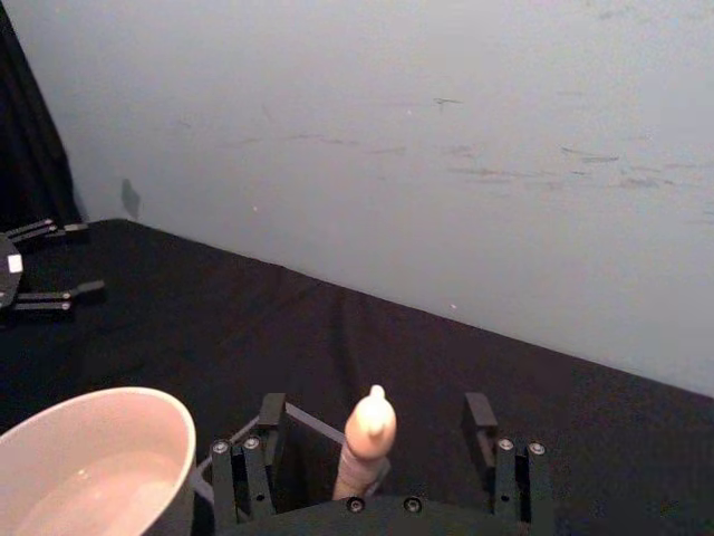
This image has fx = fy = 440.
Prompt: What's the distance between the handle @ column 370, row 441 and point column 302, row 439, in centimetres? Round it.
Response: Looks like 6 centimetres.

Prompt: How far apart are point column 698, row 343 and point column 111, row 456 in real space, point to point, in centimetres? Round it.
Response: My estimate is 44 centimetres.

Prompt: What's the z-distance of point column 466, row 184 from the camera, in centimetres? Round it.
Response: It's about 40 centimetres away.

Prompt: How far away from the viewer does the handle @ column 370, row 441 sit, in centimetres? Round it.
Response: Roughly 15 centimetres.

